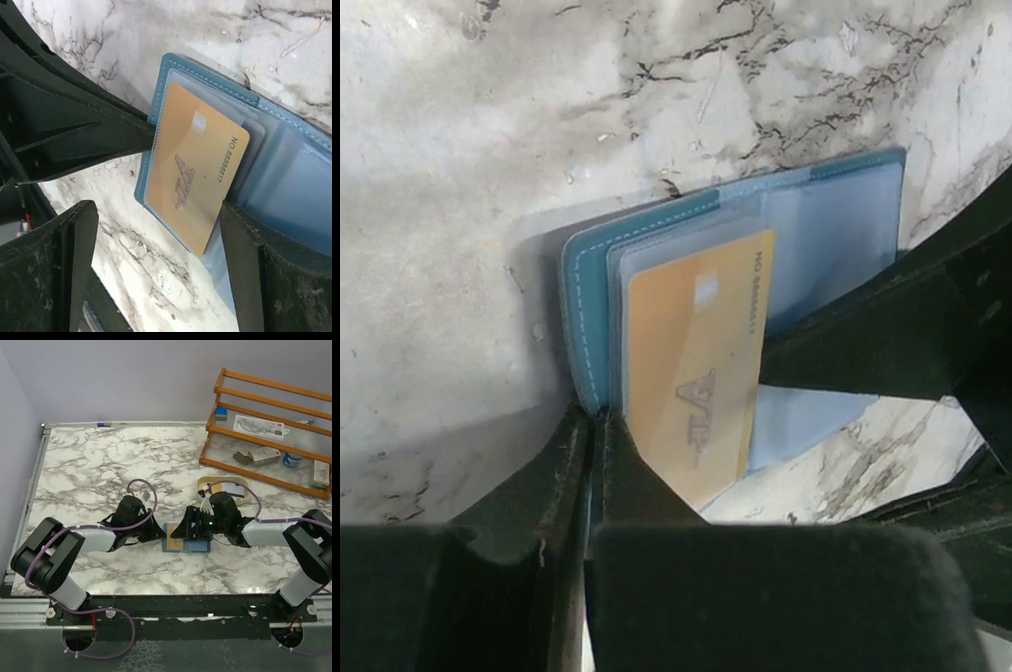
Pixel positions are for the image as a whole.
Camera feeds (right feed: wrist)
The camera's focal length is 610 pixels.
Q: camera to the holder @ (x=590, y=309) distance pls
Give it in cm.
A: 14
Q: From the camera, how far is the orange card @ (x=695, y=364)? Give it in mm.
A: 163
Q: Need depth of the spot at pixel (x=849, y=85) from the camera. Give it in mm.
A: 208
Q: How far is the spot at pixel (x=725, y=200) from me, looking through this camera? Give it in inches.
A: 7
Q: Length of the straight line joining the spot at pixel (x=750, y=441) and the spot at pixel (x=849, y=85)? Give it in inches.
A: 5
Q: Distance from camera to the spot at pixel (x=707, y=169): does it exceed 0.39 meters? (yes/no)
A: No
